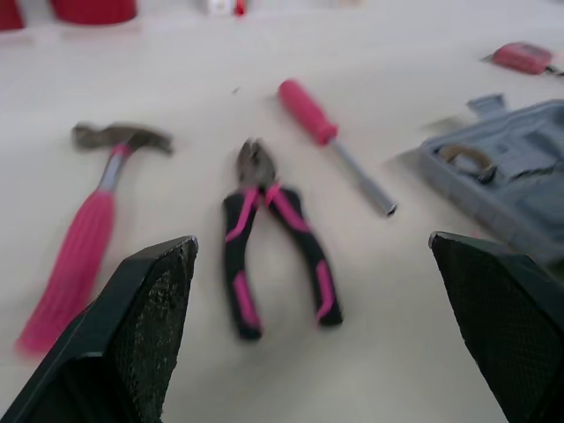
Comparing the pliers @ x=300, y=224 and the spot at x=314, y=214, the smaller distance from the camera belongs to the pliers @ x=300, y=224.
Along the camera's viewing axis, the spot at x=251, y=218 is 202 mm out.
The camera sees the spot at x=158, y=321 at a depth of 73 mm.
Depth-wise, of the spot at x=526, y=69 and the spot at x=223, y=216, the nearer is the spot at x=223, y=216.
